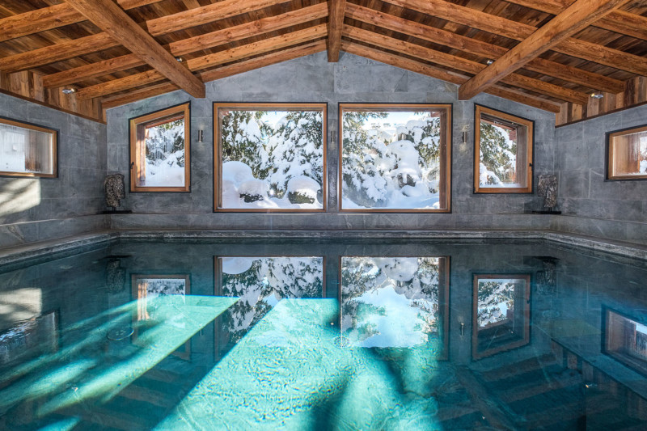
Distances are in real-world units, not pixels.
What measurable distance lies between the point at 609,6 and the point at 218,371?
4574 mm

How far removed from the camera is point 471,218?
7.11 m

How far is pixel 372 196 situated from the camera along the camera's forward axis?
839 centimetres

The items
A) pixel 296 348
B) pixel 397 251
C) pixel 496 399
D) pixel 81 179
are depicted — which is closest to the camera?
pixel 496 399

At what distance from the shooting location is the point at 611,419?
1.47 metres

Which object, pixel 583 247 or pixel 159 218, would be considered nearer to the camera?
pixel 583 247

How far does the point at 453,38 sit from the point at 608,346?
4803mm

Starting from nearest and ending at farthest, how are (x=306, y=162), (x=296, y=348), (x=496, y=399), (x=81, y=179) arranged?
(x=496, y=399) < (x=296, y=348) < (x=81, y=179) < (x=306, y=162)

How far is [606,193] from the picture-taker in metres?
5.91

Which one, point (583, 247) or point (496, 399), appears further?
point (583, 247)

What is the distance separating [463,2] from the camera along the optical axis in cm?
461

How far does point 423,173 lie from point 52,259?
7022 millimetres

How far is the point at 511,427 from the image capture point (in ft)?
4.72

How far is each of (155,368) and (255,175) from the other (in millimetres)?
6567

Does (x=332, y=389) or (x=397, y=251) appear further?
(x=397, y=251)

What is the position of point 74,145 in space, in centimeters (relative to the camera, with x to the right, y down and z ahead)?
(-430, -120, 623)

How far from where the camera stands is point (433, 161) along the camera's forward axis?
8.13 m

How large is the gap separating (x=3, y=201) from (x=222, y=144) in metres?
3.66

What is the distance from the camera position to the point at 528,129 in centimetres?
725

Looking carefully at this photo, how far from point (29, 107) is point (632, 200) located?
9121mm

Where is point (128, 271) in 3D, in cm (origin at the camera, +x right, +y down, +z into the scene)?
(-219, 63, 406)

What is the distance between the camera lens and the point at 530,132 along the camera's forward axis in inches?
284

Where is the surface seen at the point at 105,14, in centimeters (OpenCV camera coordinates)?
(-230, -212, 379)
